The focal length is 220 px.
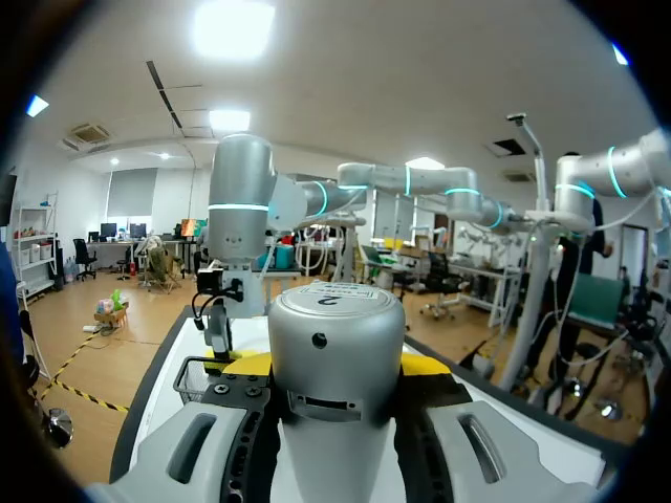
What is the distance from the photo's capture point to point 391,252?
5.01 meters

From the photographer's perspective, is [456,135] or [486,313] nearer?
[456,135]

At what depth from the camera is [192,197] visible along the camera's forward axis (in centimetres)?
396.6

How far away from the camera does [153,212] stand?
3595mm

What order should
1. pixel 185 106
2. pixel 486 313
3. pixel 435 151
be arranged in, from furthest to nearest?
pixel 435 151 → pixel 486 313 → pixel 185 106

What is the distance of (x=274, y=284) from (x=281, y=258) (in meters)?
2.64

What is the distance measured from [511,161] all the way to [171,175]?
6.86m

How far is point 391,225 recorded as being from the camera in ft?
16.80

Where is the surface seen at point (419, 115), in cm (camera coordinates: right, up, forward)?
(100.6, 183.6, 227.3)

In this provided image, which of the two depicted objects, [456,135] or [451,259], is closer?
[456,135]

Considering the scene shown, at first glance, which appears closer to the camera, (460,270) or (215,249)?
(215,249)

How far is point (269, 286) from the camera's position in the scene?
2636 mm

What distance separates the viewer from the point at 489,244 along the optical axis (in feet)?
9.95

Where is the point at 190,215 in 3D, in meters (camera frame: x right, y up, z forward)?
(-3.309, 0.972, 4.000)

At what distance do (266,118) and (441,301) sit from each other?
12.434ft

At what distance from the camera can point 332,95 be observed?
2063 mm

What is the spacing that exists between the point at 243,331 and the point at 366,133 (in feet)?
11.10

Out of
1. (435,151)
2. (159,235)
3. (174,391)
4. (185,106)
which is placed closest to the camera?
(174,391)

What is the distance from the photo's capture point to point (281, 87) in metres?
1.85

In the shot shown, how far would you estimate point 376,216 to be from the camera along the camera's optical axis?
5050 millimetres

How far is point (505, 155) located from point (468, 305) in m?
2.70

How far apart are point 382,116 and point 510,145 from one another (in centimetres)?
197.3

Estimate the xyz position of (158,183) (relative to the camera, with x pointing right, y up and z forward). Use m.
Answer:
(-4.137, 1.721, 3.557)
